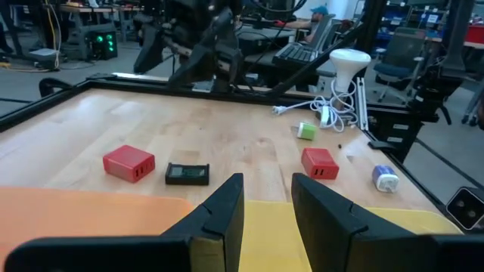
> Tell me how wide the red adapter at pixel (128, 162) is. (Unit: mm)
approximately 66 mm
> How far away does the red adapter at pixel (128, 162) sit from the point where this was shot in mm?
approximately 343 mm
